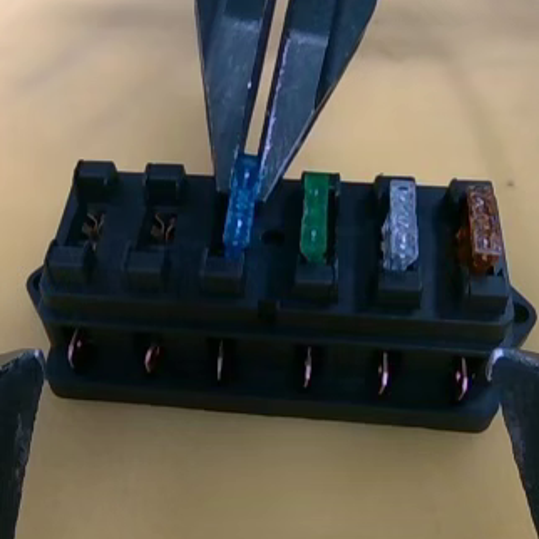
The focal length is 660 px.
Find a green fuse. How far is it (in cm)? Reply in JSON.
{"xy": [317, 184], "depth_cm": 12.5}
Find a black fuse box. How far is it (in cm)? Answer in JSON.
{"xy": [158, 320], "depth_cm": 12.4}
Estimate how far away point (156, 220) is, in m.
0.13
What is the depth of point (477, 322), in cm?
11.5
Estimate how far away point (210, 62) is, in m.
0.12
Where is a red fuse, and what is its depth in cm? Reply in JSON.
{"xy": [481, 248], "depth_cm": 11.5}
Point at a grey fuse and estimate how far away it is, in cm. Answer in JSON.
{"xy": [399, 248], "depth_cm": 11.8}
